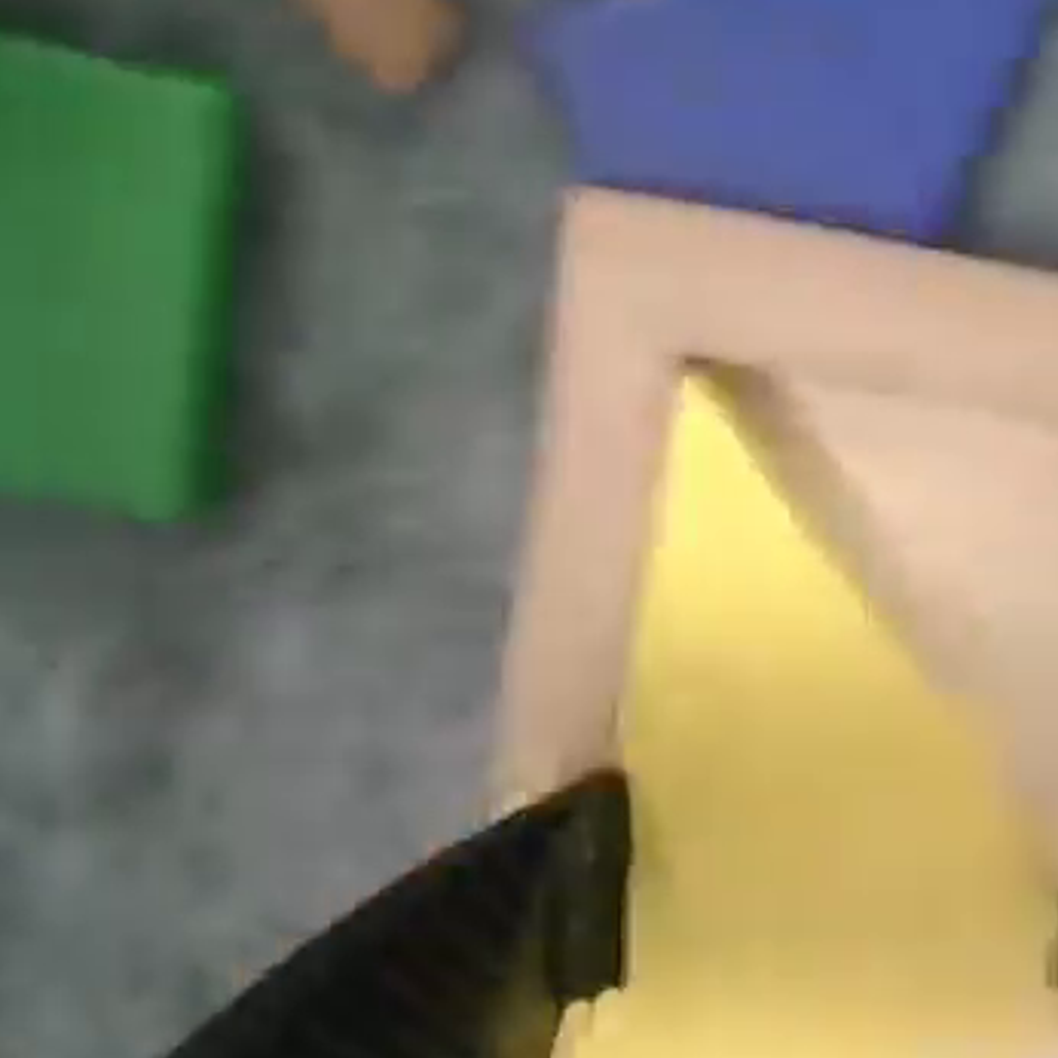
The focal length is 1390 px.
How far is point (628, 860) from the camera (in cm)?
13.3
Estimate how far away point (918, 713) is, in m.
0.133
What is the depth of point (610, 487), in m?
0.126
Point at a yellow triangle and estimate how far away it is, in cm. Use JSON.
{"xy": [845, 909], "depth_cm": 13.9}
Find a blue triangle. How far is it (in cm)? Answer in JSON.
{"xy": [817, 68], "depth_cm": 11.6}
